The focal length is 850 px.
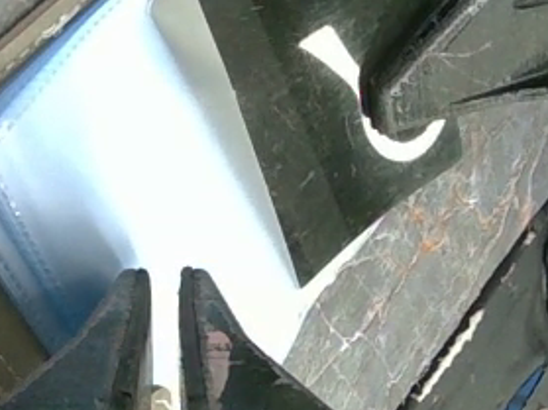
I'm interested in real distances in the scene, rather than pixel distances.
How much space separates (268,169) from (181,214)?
0.022 metres

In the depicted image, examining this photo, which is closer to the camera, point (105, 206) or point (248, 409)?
point (248, 409)

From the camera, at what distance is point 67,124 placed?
5.30 inches

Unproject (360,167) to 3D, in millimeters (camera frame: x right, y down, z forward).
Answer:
(19, -8, 194)

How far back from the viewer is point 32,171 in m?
0.131

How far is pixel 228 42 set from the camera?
154 mm

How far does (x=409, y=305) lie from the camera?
0.259 m

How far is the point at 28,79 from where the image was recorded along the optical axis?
129 millimetres

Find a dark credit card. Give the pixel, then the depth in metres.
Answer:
(319, 83), 0.174 metres

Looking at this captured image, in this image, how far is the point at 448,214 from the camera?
0.270 meters

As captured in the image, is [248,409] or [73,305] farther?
[73,305]

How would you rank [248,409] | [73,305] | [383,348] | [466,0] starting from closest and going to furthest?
[248,409]
[73,305]
[466,0]
[383,348]

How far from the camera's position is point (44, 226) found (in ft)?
0.439

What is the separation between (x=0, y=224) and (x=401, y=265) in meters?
0.147

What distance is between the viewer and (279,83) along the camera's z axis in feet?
0.547

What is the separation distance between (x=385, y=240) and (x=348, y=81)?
71 millimetres

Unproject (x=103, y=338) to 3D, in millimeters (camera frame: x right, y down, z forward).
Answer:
(-22, 17, 107)

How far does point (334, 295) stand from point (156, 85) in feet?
0.310
